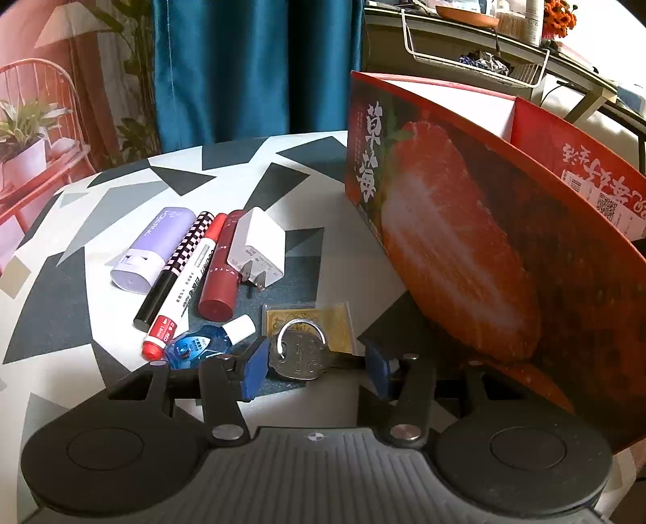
Operator: Find the real distance, not the image one, between the teal curtain at pixel 250,68 and the red marker at pixel 186,282. Roughly is fine.
Robot: 334 mm
Operator: Estimate the true distance between the dark red tube at pixel 222,270 and the lilac case at pixel 153,246. Roughly is fine.
Robot: 66 mm
Operator: From the viewpoint of this shot, is point 288,364 under 190 mm away? Write 1 for yes and 0 for no.
Robot: 1
Operator: Which of the red marker at pixel 186,282 or point 220,143 is the shorter distance from the camera?
Robot: the red marker at pixel 186,282
Operator: So how far away from us is the white charger plug at pixel 258,250 in this picture? Roughly is fine.
Robot: 181 mm
Operator: How far back from the lens is the checkered pen at pixel 174,265? Roughly is fine.
Robot: 195 mm
Operator: Okay, the lilac case at pixel 153,246 versus the silver padlock at pixel 298,355: which one's closer to the camera?
Robot: the silver padlock
Operator: How far away does the blue correction tape at pixel 201,346 sit from the point where this was shot? Roughly is fine.
Robot: 149 mm
